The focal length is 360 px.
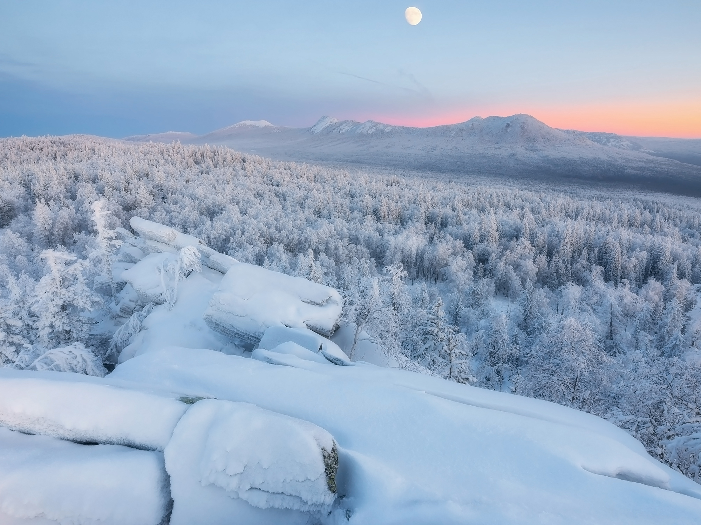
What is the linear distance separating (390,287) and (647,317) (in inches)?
1078

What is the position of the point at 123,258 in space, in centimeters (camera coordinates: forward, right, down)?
(2475, -1632, -27)

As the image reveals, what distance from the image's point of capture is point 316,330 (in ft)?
53.6

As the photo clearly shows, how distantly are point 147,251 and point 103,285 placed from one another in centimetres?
395

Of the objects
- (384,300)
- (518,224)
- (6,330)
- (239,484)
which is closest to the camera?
(239,484)

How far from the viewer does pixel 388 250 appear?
54.1 meters

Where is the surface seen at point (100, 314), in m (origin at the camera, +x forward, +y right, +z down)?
(21.73, -15.85, 3.31)

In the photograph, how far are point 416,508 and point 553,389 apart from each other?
58.7ft

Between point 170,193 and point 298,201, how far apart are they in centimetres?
2421

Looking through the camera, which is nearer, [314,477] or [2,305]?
[314,477]

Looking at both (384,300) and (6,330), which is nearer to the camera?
(6,330)

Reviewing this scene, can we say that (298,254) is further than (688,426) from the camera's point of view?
Yes

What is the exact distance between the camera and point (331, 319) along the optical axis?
16632mm

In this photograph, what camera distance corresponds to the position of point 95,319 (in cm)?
2108

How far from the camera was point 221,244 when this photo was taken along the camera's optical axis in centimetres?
4887

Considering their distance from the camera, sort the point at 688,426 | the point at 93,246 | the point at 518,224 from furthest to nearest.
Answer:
the point at 518,224 > the point at 93,246 > the point at 688,426

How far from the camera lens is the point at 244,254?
4381cm

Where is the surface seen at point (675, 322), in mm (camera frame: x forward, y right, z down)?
(34364, 29639, 5487)

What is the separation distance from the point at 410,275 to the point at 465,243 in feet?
46.9

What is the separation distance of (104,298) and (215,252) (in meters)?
9.73

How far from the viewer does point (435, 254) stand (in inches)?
2100

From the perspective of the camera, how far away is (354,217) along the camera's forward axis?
6739 cm

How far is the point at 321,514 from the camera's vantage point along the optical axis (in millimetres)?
5635
